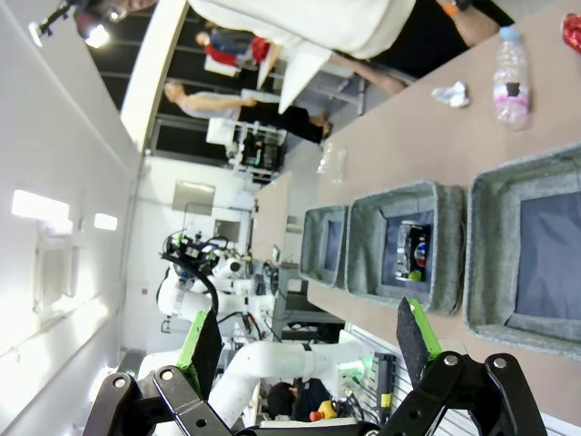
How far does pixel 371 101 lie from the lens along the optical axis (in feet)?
9.132

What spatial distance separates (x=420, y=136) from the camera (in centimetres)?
67.0

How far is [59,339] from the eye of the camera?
2.512 metres

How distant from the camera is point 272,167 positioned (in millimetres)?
4559

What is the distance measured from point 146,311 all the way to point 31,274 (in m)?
3.429

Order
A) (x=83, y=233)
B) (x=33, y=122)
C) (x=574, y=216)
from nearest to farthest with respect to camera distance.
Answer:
1. (x=574, y=216)
2. (x=33, y=122)
3. (x=83, y=233)

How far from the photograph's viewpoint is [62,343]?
100.55 inches

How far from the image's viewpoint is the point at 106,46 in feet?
15.232

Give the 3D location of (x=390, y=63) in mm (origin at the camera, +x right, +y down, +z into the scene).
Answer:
(253, -402, 740)

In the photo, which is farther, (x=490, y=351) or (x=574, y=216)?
(x=490, y=351)

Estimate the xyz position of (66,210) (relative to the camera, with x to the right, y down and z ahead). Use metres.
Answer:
(-2.112, -0.131, 2.668)

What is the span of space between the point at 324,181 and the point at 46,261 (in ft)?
8.249

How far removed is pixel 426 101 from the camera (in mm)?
654

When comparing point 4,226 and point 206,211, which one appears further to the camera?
point 206,211

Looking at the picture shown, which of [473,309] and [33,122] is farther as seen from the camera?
[33,122]

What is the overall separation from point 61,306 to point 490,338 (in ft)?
11.227

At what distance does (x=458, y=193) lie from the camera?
51.3 cm

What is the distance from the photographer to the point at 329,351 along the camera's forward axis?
0.998 meters

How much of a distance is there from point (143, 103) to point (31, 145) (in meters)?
3.594

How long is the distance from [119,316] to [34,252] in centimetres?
329.6

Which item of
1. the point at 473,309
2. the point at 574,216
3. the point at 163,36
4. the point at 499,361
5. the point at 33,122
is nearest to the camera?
the point at 499,361

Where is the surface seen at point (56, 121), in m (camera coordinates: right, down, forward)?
(-1.902, -0.840, 2.159)

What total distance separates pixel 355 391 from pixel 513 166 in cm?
84.6
